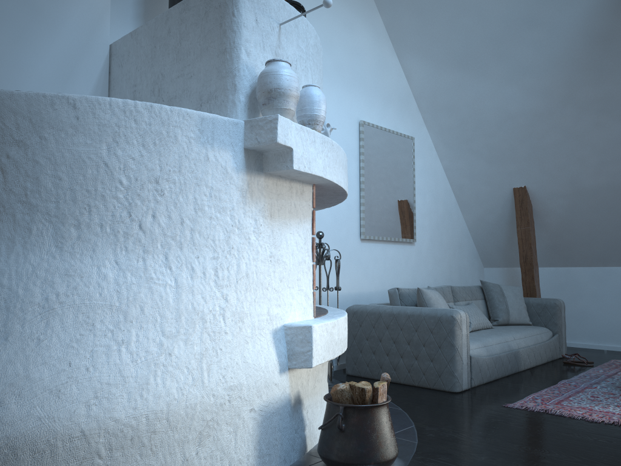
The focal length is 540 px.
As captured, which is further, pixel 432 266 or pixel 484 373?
pixel 432 266

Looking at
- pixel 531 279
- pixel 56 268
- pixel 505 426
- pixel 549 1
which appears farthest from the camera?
pixel 531 279

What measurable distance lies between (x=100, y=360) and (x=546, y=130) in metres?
5.11

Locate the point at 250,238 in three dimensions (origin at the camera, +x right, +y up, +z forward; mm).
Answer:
(-274, -23, 2446)

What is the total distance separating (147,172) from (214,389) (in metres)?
0.91

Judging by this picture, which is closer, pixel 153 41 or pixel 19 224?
pixel 19 224

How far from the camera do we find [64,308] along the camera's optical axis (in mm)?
1912

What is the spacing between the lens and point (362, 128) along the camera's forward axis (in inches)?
212

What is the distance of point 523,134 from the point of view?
5739 millimetres

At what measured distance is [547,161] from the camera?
5788 mm

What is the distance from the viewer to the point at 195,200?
7.45 feet

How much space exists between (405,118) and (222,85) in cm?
383

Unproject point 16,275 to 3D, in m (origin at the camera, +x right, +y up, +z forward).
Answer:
(-1.05, -0.15, 1.92)

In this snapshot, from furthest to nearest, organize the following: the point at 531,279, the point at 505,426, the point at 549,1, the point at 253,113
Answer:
the point at 531,279 > the point at 549,1 > the point at 505,426 > the point at 253,113

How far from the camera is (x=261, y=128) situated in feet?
7.88

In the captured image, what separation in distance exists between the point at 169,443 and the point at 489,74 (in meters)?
4.90

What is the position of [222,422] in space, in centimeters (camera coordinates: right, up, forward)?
(-36, -76, 217)

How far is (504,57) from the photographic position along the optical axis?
5337 mm

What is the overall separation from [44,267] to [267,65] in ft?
4.26

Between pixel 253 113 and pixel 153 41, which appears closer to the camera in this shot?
pixel 253 113

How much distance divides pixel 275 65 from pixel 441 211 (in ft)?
14.5

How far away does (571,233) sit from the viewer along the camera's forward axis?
6.18 meters

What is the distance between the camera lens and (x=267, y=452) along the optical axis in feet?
7.82
